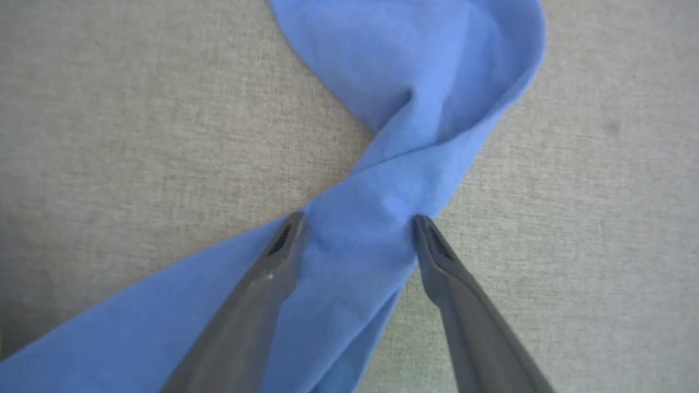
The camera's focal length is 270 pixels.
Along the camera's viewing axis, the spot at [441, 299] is 3 inches out.
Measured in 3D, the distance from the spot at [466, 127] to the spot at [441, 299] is 3 inches.
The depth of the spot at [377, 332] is 4 inches.
